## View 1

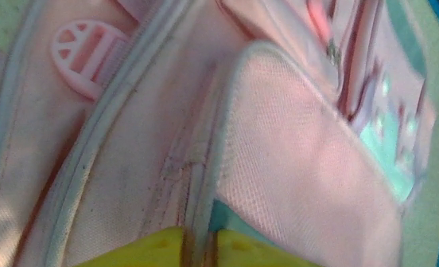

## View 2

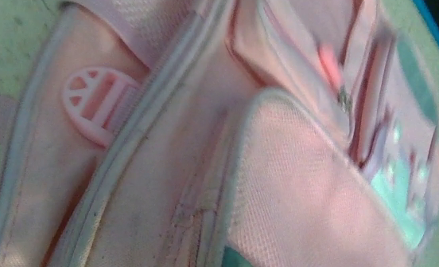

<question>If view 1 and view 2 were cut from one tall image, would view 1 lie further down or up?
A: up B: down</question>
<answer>B</answer>
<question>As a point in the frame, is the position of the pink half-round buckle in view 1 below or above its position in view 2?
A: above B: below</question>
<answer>A</answer>
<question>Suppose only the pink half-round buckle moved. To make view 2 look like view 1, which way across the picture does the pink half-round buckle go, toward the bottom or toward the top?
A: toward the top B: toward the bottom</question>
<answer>A</answer>
